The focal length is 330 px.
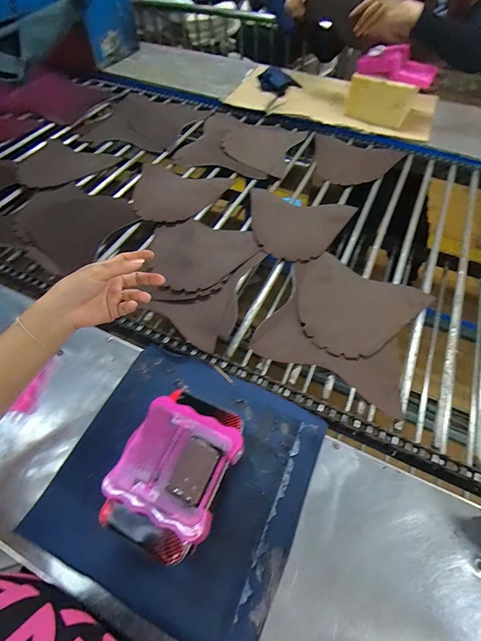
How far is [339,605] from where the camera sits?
366 millimetres

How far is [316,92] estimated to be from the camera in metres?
1.039

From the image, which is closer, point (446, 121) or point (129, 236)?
point (129, 236)

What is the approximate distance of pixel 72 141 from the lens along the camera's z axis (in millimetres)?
948

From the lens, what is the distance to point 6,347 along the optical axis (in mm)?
366

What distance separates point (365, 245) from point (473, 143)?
55.1 centimetres

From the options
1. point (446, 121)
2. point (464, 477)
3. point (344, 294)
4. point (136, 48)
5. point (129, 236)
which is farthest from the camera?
point (136, 48)

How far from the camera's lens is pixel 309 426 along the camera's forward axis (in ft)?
1.558

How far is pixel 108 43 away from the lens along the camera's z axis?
3.695 feet

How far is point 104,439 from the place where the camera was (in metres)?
0.462

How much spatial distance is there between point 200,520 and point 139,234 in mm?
594

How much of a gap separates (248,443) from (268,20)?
5.905 feet

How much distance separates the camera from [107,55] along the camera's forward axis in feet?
3.825

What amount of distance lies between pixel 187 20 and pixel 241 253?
1373 mm

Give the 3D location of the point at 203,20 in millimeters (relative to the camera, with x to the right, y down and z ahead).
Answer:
(-162, -1320, 1432)

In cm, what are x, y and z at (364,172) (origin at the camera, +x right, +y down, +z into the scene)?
(33.1, -39.3, 86.6)

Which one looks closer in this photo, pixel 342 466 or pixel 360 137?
pixel 342 466

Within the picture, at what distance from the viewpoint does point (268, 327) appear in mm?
590

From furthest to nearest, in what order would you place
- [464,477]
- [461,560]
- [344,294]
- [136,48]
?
[136,48] → [344,294] → [464,477] → [461,560]

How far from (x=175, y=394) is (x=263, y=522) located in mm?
195

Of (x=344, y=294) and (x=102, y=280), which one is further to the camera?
(x=344, y=294)

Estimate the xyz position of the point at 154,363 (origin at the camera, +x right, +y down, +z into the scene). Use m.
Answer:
(-0.137, 0.068, 0.518)

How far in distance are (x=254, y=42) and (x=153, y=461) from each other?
1.813 meters
